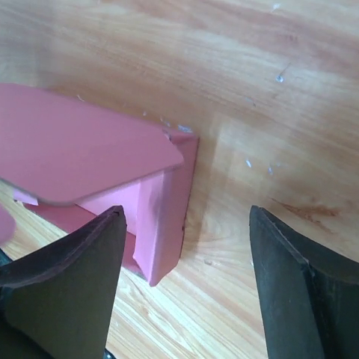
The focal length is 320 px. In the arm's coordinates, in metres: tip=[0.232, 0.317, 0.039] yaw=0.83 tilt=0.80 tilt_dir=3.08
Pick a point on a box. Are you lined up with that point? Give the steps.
Box: pixel (161, 217)
Going straight down, the gripper lands at: (204, 198)
Error right in the picture ~ -0.011 m
Error up in the picture ~ -0.004 m
Picture right, in the arm's axes = (cos(yaw), sin(yaw)) = (cos(0.83), sin(0.83)) = (0.675, 0.738)
Picture up, in the arm's axes = (-sin(yaw), cos(yaw)) = (-0.738, 0.675)
Move = error right * picture right + error up * picture up = -0.011 * (0.675, 0.738) + (-0.004) * (-0.738, 0.675) = (-0.004, -0.011) m
New position = tip + move = (0.232, 0.317) + (-0.004, -0.011) = (0.228, 0.306) m
Length of the move = sqrt((-0.004)**2 + (-0.011)**2) = 0.012 m
Lined up (within 0.02 m)? 0.012 < 0.02, so yes
